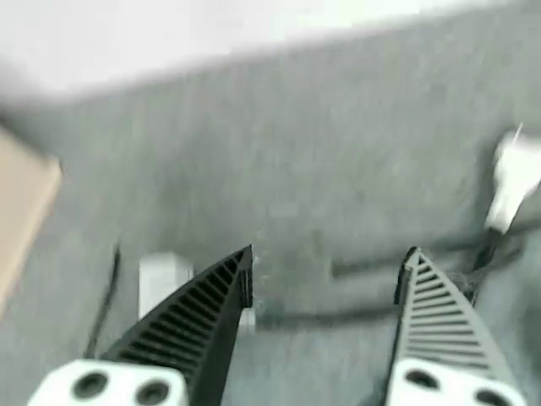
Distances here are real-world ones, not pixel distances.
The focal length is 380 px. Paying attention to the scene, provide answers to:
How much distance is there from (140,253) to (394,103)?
0.18m

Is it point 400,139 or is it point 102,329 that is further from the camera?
point 102,329

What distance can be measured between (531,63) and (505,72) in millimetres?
13

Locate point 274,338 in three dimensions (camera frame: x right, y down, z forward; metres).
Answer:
(0.002, 0.069, 0.194)

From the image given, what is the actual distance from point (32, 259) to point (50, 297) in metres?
0.04

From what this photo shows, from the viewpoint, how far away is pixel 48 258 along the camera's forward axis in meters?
0.27

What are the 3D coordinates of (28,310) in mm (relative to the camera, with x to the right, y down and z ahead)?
(-165, 73, 260)

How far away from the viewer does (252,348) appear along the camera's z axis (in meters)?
0.20

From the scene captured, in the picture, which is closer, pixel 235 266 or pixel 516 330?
pixel 235 266

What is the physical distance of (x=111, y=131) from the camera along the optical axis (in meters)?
0.30

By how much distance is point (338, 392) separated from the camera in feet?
0.57

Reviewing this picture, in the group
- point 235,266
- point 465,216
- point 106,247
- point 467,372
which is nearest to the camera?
point 467,372

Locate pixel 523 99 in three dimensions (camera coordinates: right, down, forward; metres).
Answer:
(0.130, -0.053, 0.197)

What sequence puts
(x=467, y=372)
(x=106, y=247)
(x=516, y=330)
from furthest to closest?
(x=106, y=247) → (x=516, y=330) → (x=467, y=372)

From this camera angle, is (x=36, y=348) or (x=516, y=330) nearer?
(x=516, y=330)

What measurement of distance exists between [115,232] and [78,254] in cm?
3.2

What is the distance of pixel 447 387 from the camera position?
0.07 meters

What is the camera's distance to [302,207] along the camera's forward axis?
21.7 cm

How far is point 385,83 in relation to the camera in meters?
0.23

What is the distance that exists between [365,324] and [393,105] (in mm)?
124

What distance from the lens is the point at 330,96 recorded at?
240 mm

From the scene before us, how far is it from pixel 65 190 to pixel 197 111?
0.12m

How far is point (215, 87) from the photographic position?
0.28 metres
